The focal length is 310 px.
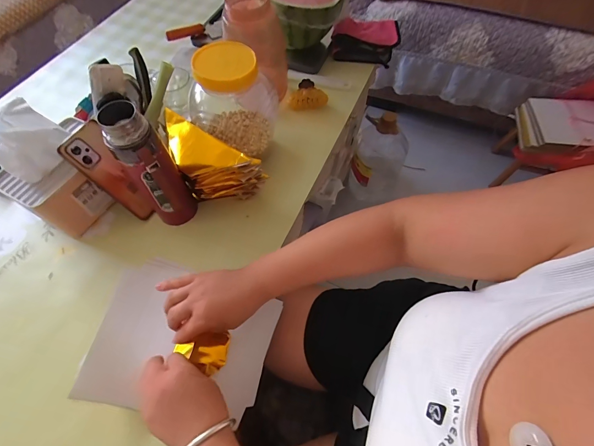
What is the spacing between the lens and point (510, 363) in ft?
0.76

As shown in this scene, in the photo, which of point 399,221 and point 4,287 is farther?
point 4,287

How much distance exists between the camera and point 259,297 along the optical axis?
404 millimetres

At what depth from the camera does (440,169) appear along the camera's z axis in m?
1.25

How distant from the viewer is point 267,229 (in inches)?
21.51

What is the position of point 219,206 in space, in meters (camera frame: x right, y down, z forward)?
(-0.140, -0.030, 0.559)

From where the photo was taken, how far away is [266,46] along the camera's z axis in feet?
1.90

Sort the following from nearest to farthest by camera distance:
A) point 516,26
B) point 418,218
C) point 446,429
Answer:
1. point 446,429
2. point 418,218
3. point 516,26

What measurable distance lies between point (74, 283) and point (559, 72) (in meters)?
1.37

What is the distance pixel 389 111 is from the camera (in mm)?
1389

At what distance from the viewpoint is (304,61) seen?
0.82 m

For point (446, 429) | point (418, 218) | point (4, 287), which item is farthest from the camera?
point (4, 287)

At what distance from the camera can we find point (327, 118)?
68.0 centimetres

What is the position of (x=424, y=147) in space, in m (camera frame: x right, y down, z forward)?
(0.506, -0.297, 1.246)

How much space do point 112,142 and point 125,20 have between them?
0.70 metres

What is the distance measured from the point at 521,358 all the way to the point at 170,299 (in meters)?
0.37

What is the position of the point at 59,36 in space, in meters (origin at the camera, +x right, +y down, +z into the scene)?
(-0.874, -0.683, 1.141)

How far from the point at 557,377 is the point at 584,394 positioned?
18mm

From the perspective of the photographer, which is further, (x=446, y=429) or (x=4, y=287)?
(x=4, y=287)

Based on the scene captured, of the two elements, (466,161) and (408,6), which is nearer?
(408,6)

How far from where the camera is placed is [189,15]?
35.26 inches

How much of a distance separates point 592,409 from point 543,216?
0.13m

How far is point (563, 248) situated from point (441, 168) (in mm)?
1113
